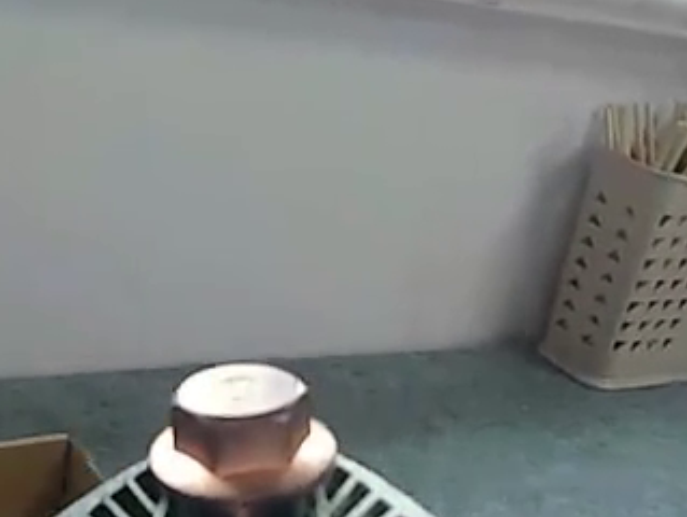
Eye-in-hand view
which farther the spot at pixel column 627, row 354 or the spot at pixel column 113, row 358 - the spot at pixel column 627, row 354
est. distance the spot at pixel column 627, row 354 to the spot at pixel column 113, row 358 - 36.0 centimeters
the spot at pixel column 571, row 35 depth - 64.5 centimeters
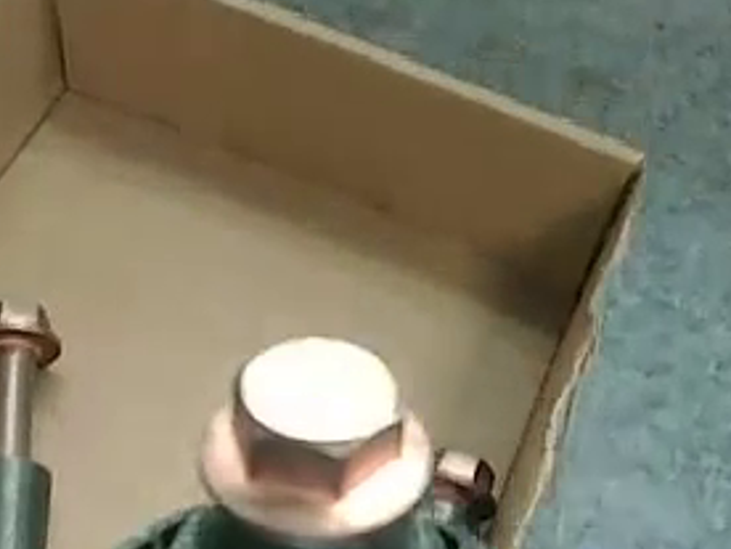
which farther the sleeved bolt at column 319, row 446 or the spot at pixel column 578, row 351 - the spot at pixel column 578, row 351
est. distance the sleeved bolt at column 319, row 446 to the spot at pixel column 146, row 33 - 22.2 centimeters
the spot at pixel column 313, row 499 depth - 10.2 centimeters
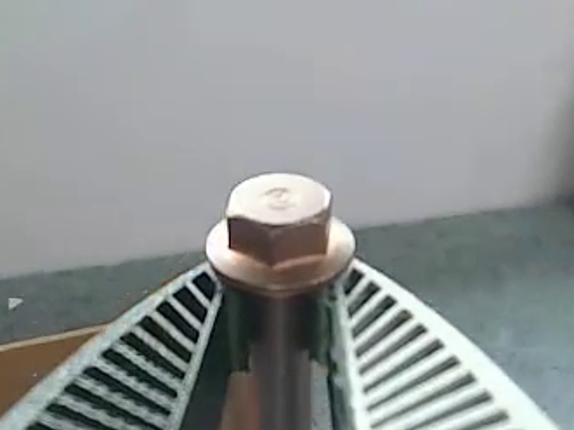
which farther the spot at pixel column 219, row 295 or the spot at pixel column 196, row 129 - the spot at pixel column 196, row 129
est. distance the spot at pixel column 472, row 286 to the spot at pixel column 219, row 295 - 48.0 centimeters
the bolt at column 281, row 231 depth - 11.7 centimeters
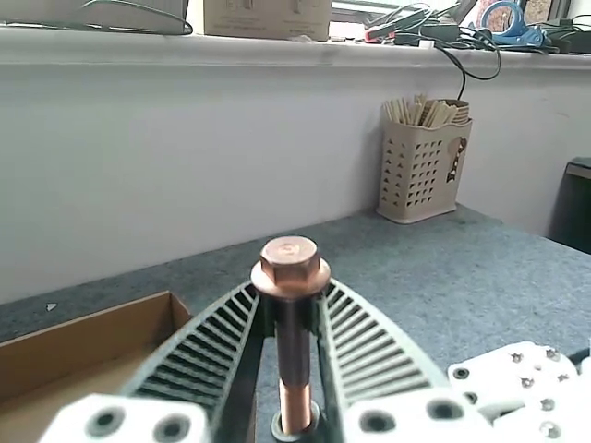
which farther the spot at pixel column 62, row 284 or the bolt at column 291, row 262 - the spot at pixel column 62, row 284
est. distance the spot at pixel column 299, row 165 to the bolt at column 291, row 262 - 49.9 centimeters
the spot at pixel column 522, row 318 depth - 46.3 centimeters
